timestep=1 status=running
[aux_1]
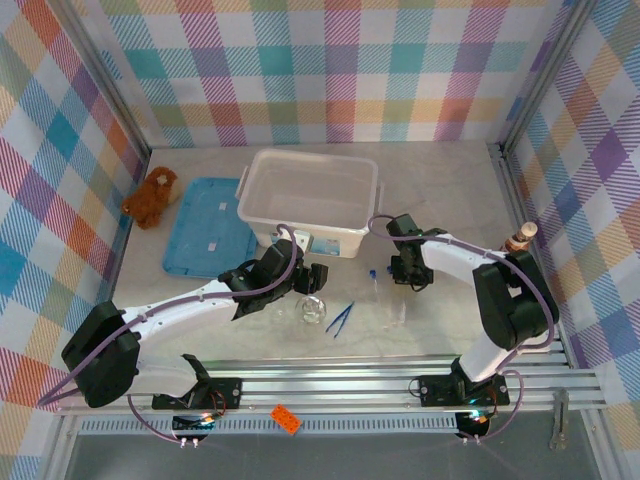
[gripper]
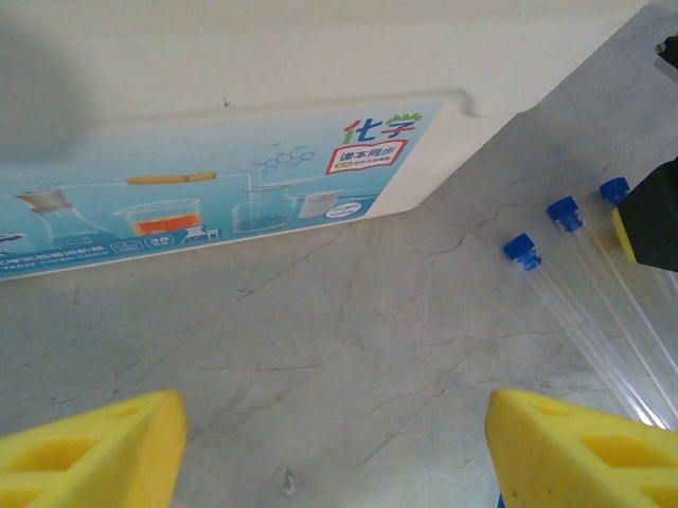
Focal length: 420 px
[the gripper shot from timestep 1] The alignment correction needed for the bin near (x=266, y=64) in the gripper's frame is 1.6 centimeters left and 7.0 centimeters up.
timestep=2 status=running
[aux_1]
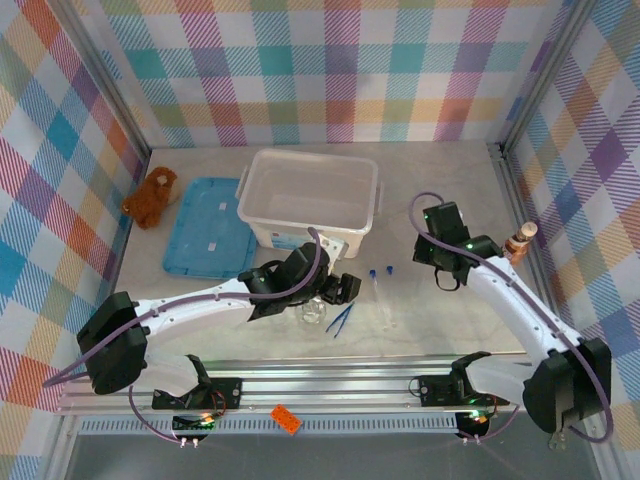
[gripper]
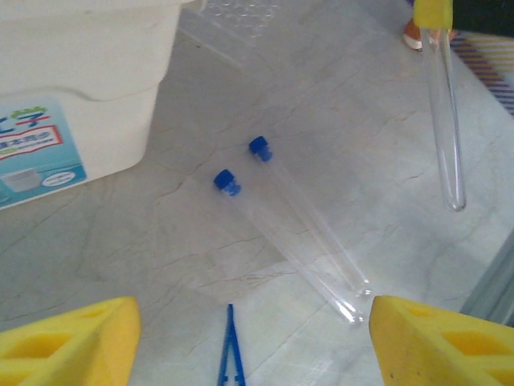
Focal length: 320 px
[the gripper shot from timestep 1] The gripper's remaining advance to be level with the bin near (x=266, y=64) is 3.6 centimeters.
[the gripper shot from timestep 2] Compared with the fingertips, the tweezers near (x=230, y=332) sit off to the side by 1.6 centimeters left.
